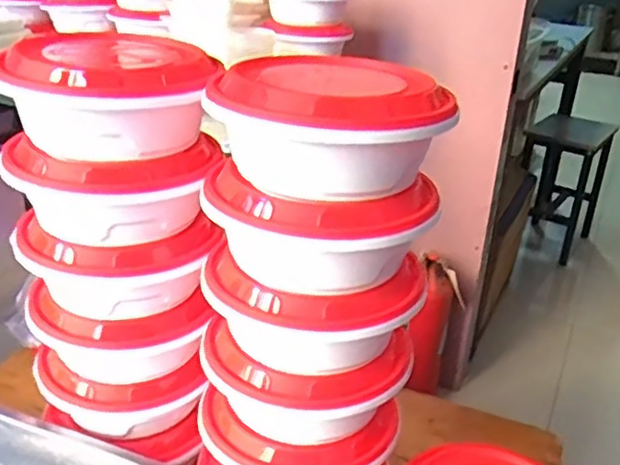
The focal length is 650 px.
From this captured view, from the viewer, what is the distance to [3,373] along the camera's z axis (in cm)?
90.1

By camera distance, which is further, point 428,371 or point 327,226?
point 428,371

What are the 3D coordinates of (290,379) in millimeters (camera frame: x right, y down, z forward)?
(-14, 105, 471)

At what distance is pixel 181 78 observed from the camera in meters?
0.465

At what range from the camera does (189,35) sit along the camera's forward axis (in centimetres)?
122.7

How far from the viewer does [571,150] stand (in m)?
2.261

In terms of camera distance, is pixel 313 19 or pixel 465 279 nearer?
pixel 313 19

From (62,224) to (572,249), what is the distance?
2.242 m

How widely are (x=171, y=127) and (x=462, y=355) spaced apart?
1246 mm

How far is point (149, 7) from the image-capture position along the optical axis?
1.281 meters

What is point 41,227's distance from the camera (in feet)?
1.687

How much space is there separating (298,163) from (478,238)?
1078 mm

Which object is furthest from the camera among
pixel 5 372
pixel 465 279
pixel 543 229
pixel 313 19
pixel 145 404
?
pixel 543 229

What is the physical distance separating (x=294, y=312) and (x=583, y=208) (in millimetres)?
2353

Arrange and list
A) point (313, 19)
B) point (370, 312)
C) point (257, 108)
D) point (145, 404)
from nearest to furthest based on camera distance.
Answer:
point (257, 108)
point (370, 312)
point (145, 404)
point (313, 19)

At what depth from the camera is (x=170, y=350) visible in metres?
0.562

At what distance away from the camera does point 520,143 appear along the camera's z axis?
232.5cm

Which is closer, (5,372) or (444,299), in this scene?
(5,372)

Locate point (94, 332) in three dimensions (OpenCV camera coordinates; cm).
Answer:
(-17.5, 8.1, 53.4)

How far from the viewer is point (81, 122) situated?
45.9 cm

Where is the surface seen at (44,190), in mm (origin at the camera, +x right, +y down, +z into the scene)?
(-190, -30, 473)

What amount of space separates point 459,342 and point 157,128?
121.8 centimetres

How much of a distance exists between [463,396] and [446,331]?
0.189 meters
